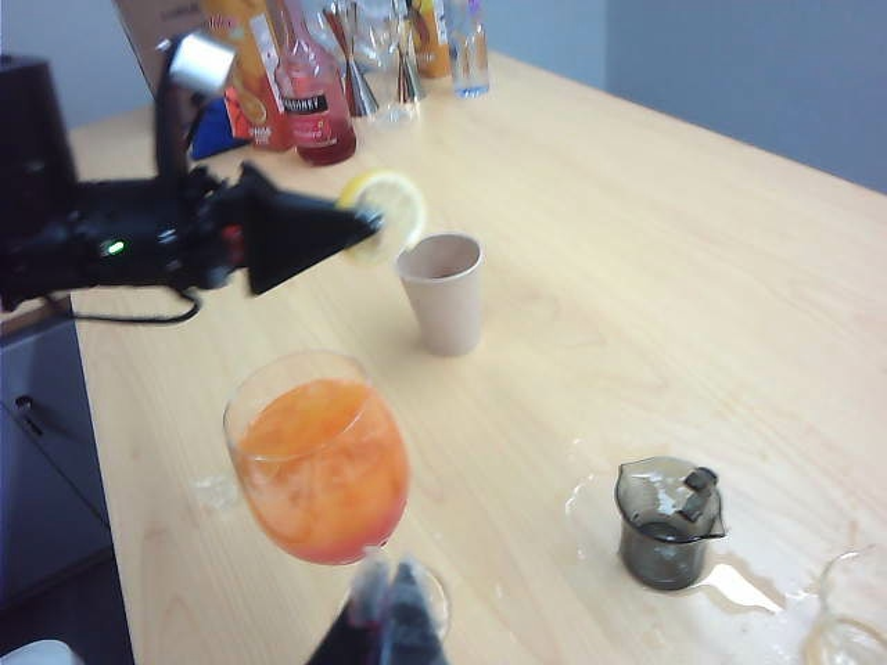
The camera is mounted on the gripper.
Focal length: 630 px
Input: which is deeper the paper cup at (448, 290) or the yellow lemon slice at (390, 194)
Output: paper cup
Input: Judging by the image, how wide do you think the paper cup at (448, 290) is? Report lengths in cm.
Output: 6.3
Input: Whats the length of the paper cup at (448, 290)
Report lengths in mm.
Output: 107
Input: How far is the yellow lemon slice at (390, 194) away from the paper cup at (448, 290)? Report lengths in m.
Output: 0.151
